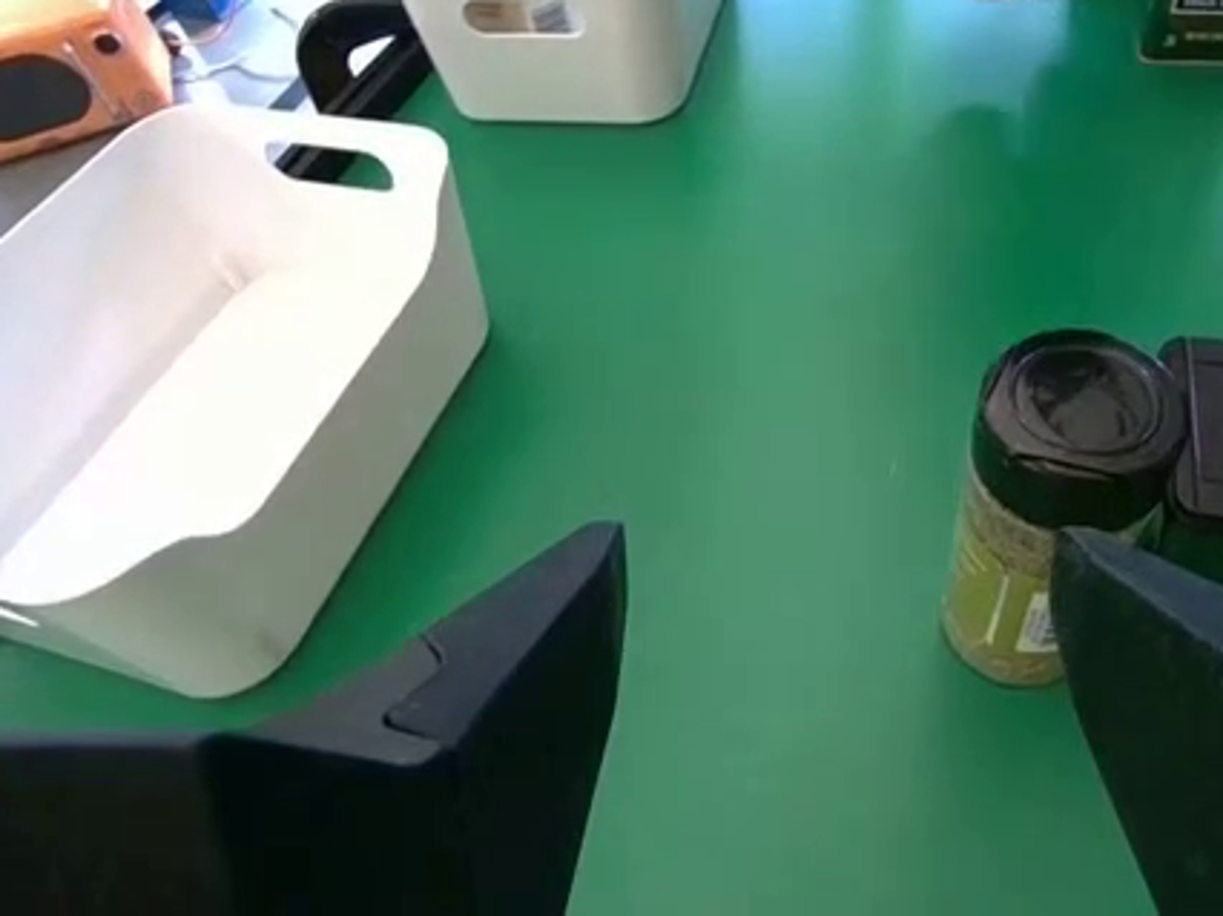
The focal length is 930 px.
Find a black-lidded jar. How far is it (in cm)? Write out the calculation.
Location: (1078, 426)
Opposite edges: (968, 474), (1130, 539)
Apparent size = √((1130 − 968)² + (539 − 474)²) = 175 px
Physical size ≈ 3.7 cm
Distance from the camera = focal length × physical size ÷ apparent size = 930 × 3.7 ÷ 175 = 19.7 cm
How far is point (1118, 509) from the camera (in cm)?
19.5
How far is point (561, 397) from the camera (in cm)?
35.3
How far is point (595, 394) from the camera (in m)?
0.351
